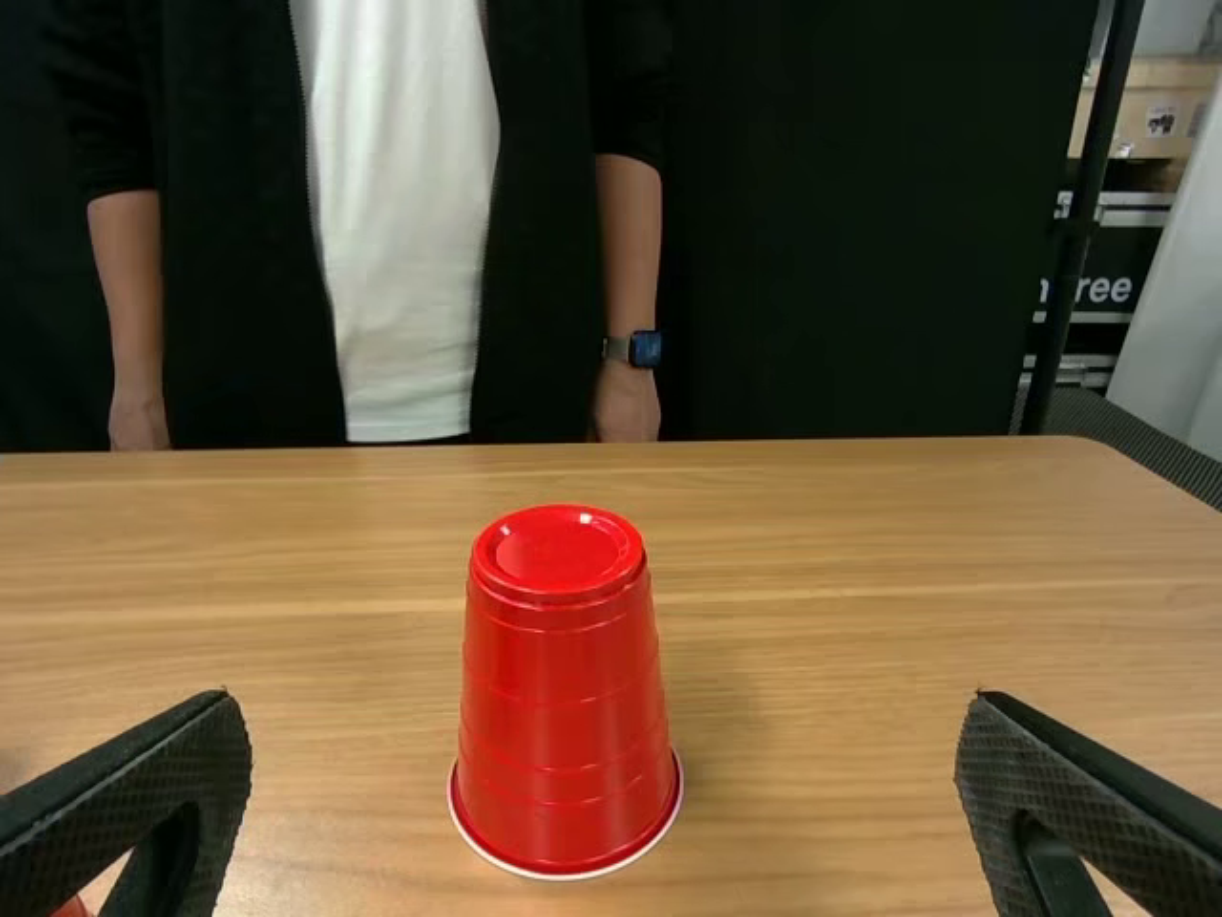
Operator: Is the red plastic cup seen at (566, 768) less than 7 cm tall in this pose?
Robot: Nope.
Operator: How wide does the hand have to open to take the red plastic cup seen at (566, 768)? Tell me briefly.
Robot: 7.4 cm
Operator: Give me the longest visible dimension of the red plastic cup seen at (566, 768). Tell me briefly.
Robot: close to 13.8 cm
